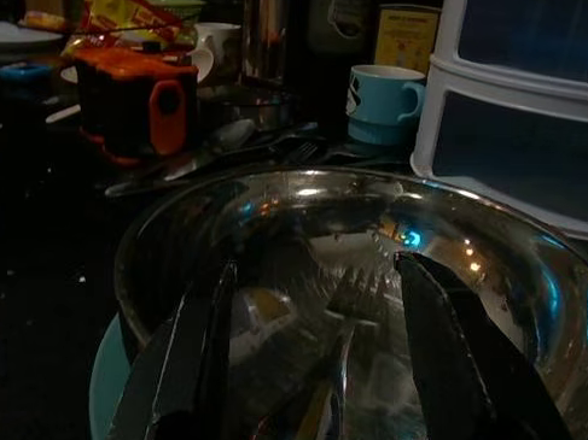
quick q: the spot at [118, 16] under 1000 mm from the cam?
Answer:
yep
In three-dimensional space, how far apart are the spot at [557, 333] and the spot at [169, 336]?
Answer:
Roughly 144 mm.
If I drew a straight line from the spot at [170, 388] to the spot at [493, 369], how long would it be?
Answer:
Estimated: 48 mm.
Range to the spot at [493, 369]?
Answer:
76 mm, roughly.
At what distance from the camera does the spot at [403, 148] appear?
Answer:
I'd say 548 mm.
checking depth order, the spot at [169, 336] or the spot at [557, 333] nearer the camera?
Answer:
The spot at [169, 336] is in front.
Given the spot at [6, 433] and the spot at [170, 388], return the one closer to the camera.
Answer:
The spot at [170, 388], by the look of it.
